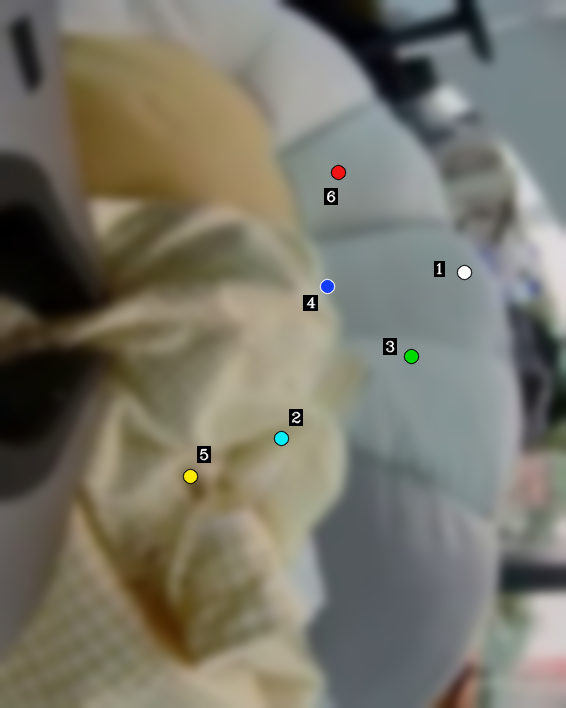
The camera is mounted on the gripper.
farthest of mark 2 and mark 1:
mark 1
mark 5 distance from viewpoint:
0.106 metres
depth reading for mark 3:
0.320 metres
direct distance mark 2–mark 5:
0.047 metres
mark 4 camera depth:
0.343 metres
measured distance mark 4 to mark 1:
0.247 metres
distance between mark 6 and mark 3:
0.271 metres
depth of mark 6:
0.322 metres
